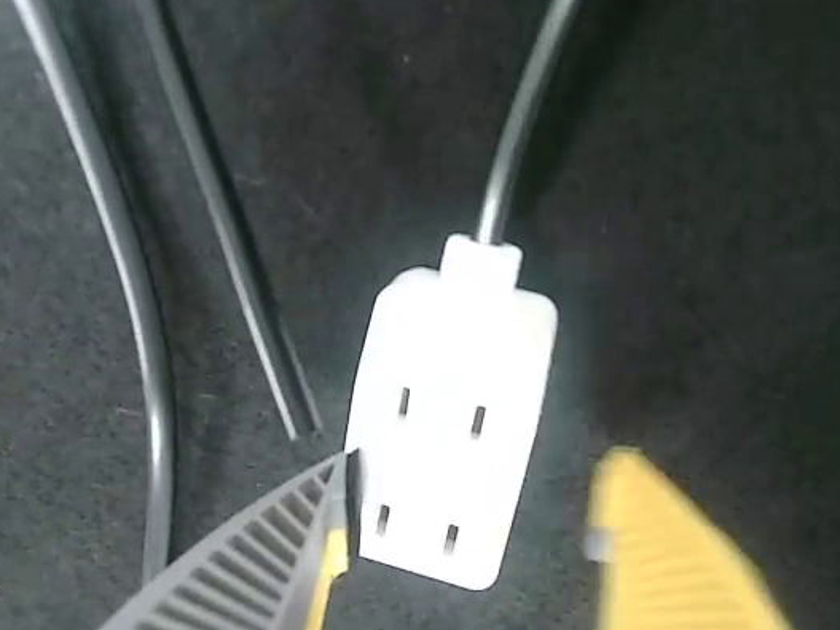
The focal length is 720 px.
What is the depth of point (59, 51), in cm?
11.5
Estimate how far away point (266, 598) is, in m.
0.090
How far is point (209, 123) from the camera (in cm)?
12.0
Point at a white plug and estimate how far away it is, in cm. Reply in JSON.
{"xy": [450, 385], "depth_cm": 11.2}
